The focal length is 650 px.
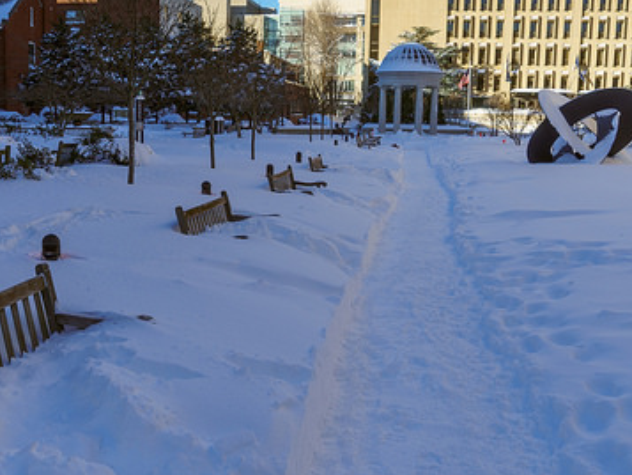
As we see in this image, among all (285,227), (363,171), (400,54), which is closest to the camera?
(285,227)

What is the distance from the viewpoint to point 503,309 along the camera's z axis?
7062 mm

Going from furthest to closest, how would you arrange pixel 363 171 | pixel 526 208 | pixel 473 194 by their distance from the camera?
1. pixel 363 171
2. pixel 473 194
3. pixel 526 208

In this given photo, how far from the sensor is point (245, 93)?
29.1 m

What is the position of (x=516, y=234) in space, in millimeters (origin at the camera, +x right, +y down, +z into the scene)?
(3114, -69, 10668)

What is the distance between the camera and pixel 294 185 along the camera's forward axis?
46.5 ft

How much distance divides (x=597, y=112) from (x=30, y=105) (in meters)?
36.4

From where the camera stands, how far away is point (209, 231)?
30.3 feet

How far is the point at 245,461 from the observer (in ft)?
12.2

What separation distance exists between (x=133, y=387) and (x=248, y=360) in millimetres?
1126

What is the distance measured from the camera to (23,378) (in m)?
4.26

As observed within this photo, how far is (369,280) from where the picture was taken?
26.9ft

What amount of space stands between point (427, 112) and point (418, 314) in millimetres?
50329

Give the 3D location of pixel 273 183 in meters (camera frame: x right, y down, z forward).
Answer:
(-0.87, -1.10, 13.11)

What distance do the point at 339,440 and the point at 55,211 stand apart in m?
7.07

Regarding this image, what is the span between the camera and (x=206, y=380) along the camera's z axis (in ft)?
14.8

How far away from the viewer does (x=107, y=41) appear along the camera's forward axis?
14543 millimetres

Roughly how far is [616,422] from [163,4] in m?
14.9

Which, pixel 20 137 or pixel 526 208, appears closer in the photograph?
pixel 526 208

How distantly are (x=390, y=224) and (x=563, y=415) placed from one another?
7.78 meters

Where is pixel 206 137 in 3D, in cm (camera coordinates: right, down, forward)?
(-549, -501, 3198)

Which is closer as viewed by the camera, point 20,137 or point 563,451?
point 563,451
